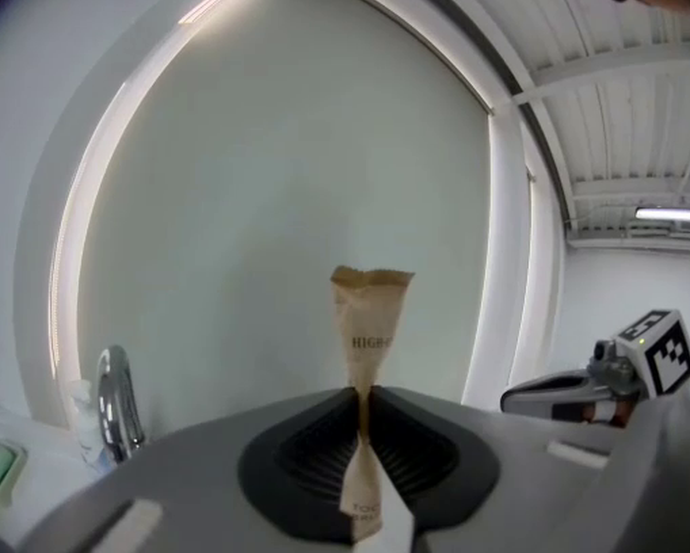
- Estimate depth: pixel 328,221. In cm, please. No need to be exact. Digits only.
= 50
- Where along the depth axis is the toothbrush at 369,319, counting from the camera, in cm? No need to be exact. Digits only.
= 10
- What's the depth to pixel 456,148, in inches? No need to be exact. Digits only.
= 32
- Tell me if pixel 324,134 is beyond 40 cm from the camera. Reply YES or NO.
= YES
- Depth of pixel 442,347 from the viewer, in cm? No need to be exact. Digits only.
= 78
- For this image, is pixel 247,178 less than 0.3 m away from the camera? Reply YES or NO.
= NO
